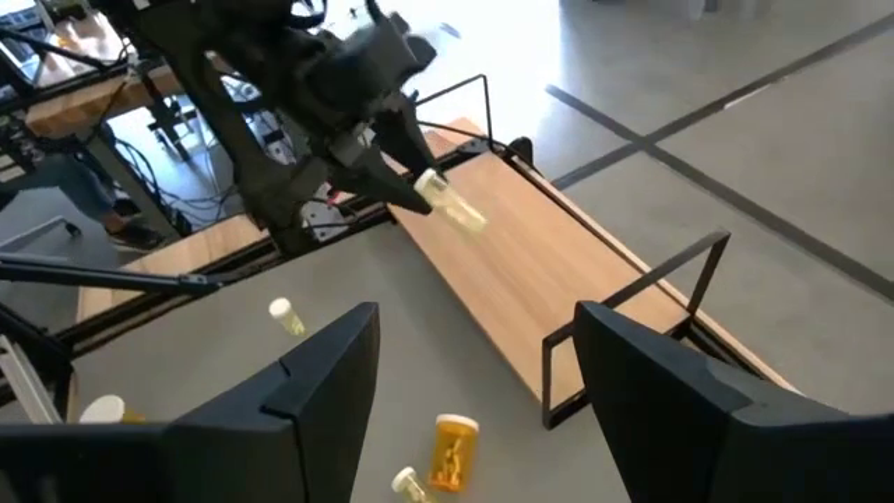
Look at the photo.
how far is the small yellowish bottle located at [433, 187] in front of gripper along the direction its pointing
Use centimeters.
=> 25.7
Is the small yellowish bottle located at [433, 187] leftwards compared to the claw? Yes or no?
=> yes
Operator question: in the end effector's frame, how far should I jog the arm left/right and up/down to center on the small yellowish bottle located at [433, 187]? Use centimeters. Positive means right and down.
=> (-2.0, 2.5)
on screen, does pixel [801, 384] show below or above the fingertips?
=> below
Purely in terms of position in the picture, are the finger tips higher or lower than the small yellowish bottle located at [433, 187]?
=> lower
